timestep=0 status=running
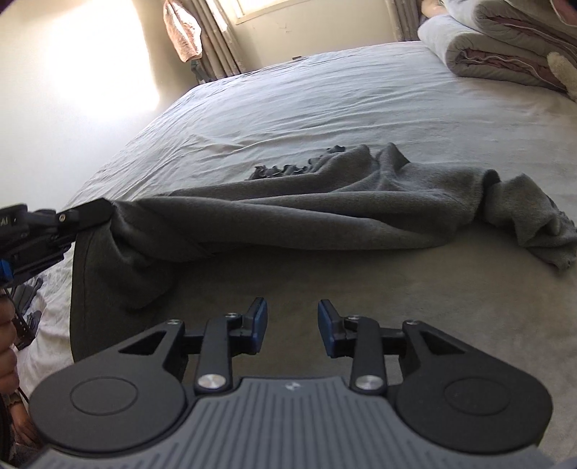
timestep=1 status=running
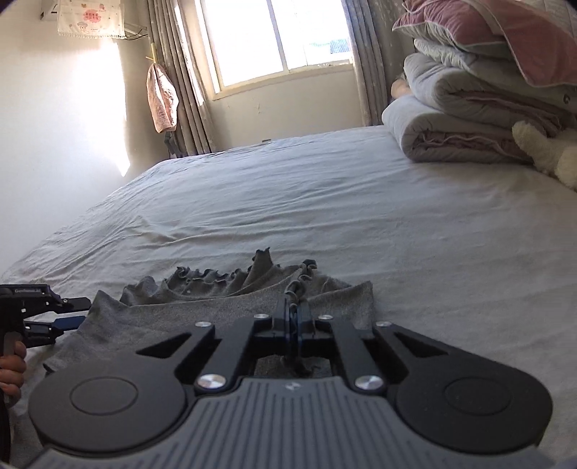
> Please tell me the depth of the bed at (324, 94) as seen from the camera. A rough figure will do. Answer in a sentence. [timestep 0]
That's 0.60 meters.
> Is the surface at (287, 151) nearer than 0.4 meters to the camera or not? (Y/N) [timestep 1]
N
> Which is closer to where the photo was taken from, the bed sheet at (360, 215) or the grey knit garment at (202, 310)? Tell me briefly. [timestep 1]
The grey knit garment.
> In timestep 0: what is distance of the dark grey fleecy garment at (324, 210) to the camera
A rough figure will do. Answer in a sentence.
The dark grey fleecy garment at (324, 210) sits about 0.24 meters away.
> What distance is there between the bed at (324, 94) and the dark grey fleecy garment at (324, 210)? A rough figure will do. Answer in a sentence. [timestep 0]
I get 0.50 meters.
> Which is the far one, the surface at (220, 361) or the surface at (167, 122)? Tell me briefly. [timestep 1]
The surface at (167, 122).
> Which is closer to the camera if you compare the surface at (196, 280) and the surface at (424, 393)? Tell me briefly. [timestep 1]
Should be the surface at (424, 393).
